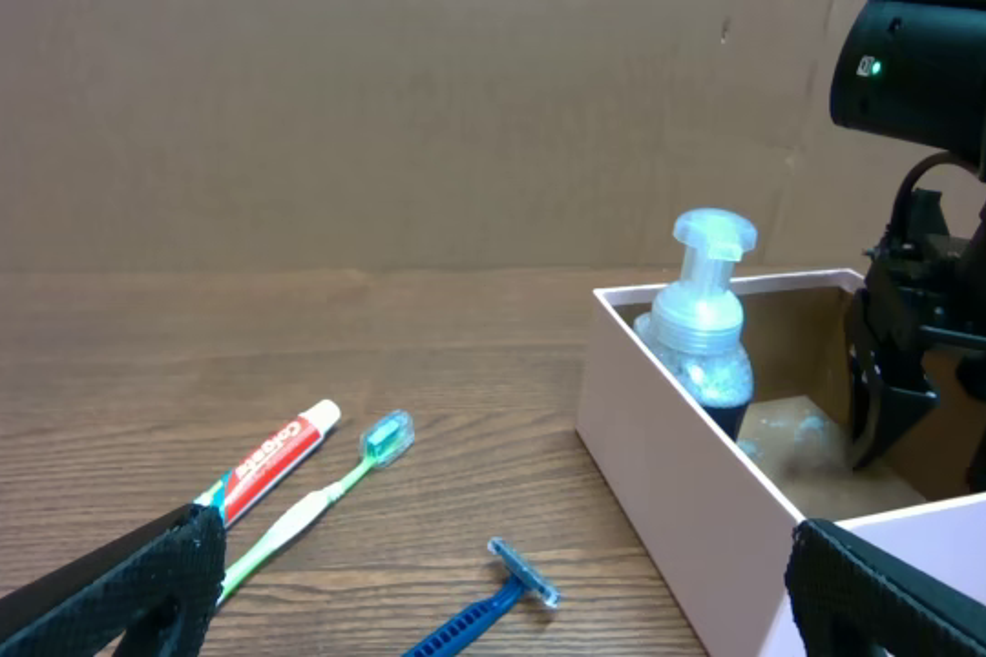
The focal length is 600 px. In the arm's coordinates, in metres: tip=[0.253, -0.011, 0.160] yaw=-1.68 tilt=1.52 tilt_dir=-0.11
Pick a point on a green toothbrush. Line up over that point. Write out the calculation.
Green toothbrush: pixel (386, 438)
Going straight down, the gripper lands: below the image
Error right in the image ≈ -0.062 m
Error up in the image ≈ 0.209 m
Image right, in the arm's axes = (cos(yaw), sin(yaw)) = (cos(-1.68), sin(-1.68)) = (-0.109, -0.994)
Image up, in the arm's axes = (-sin(yaw), cos(yaw)) = (0.994, -0.109)
Move = error right · image right + error up · image up = -0.062 · (-0.109, -0.994) + 0.209 · (0.994, -0.109) = (0.215, 0.039) m
Goal = tip + move = (0.253, -0.011) + (0.215, 0.039) = (0.468, 0.028) m
Length of the move = √(0.215² + 0.039²) = 0.219 m
Lined up before the move (within 0.02 m)? 0.219 ≥ 0.02, so no
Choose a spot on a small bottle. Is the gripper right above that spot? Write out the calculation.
Small bottle: pixel (691, 327)
Going straight down, the gripper lands: below the image
Error right in the image ≈ 0.090 m
Error up in the image ≈ 0.177 m
Image right, in the arm's axes = (cos(yaw), sin(yaw)) = (cos(-1.68), sin(-1.68)) = (-0.109, -0.994)
Image up, in the arm's axes = (-sin(yaw), cos(yaw)) = (0.994, -0.109)
Move = error right · image right + error up · image up = 0.090 · (-0.109, -0.994) + 0.177 · (0.994, -0.109) = (0.166, -0.109) m
Goal = tip + move = (0.253, -0.011) + (0.166, -0.109) = (0.419, -0.120) m
Length of the move = √(0.166² + (-0.109)²) = 0.199 m
Lined up (within 0.02 m)? 0.199 ≥ 0.02, so no
